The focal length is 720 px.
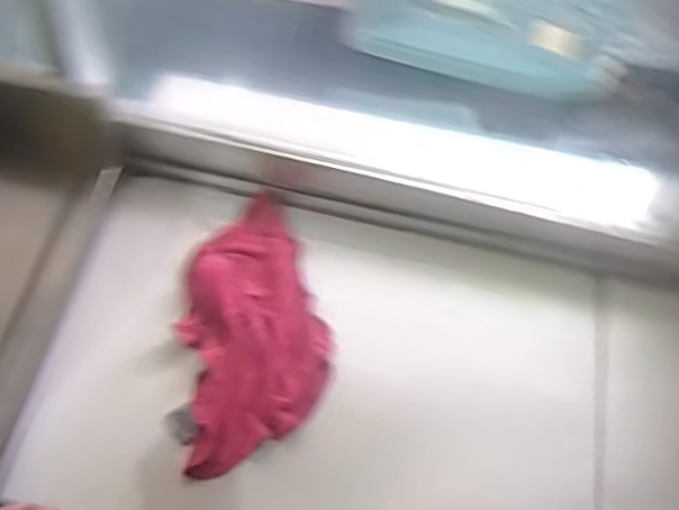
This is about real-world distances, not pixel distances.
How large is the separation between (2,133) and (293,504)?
513 millimetres

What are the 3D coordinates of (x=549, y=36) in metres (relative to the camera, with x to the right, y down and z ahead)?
(0.179, -0.184, 0.651)

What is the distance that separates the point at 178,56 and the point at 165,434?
0.46 m

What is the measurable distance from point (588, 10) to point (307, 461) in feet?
1.55

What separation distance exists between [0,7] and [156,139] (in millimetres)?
205

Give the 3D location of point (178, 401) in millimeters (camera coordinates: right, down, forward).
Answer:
(-163, 149, 704)

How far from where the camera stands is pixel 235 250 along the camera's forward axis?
2.624ft

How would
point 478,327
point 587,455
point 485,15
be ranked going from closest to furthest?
point 485,15
point 587,455
point 478,327

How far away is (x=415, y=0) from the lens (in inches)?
26.02

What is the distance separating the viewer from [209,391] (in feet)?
2.33

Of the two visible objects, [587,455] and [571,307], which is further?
[571,307]

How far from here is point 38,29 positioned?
74.3 centimetres

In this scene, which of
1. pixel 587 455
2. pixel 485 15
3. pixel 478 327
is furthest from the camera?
pixel 478 327

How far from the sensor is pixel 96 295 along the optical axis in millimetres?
776

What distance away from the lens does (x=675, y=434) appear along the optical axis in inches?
29.24

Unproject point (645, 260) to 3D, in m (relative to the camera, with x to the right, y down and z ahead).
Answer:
(0.343, 0.010, 0.832)

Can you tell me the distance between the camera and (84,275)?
770 millimetres

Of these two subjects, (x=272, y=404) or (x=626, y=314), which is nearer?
(x=272, y=404)

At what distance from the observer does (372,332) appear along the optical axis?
769 mm

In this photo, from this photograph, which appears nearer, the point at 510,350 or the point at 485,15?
the point at 485,15

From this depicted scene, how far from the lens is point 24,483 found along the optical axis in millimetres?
643

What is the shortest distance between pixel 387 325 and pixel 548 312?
7.45 inches

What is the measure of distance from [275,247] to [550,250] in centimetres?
32.3
